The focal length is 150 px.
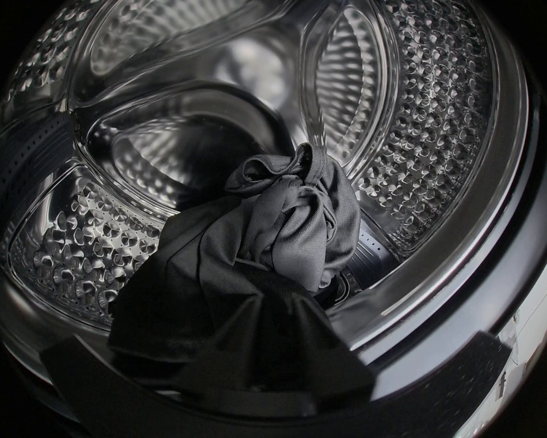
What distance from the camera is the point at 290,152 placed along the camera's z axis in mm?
186

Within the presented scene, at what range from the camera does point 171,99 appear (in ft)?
0.367

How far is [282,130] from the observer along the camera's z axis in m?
0.170

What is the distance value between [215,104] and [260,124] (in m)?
0.058

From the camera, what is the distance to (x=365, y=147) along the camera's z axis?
243 millimetres

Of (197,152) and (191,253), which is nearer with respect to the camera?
(191,253)

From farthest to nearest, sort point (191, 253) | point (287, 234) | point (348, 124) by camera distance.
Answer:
point (348, 124), point (287, 234), point (191, 253)

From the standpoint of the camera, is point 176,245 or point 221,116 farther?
point 221,116

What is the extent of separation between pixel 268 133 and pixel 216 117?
0.064 m

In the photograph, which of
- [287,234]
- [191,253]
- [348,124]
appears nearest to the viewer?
[191,253]

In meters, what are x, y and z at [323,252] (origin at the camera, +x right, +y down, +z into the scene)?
(0.046, 0.031, 0.131)

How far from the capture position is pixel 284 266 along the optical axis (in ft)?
0.411

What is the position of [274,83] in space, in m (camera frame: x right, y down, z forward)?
(0.001, -0.150, 0.128)

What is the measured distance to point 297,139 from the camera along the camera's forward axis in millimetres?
183

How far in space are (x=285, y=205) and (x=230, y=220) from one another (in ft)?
0.160

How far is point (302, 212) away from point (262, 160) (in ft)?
0.193

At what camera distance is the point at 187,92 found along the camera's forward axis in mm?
114

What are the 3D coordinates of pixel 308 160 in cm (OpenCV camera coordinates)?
(3.1, -5.2, 12.6)

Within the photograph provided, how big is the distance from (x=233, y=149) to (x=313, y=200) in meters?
0.116

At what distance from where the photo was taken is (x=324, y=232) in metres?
0.135

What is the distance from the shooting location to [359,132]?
232 mm

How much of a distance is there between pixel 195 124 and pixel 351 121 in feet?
0.829
